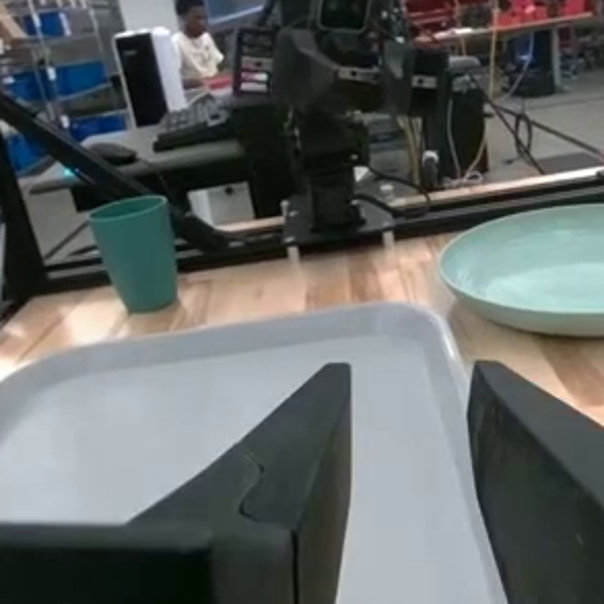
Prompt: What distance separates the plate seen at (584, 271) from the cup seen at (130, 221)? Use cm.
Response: About 45 cm

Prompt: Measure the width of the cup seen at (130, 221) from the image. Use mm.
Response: About 73 mm

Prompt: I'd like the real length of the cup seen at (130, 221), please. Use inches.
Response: About 5 in

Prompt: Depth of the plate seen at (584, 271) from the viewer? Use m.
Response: About 0.63 m

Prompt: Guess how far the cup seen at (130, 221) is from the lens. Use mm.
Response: About 671 mm

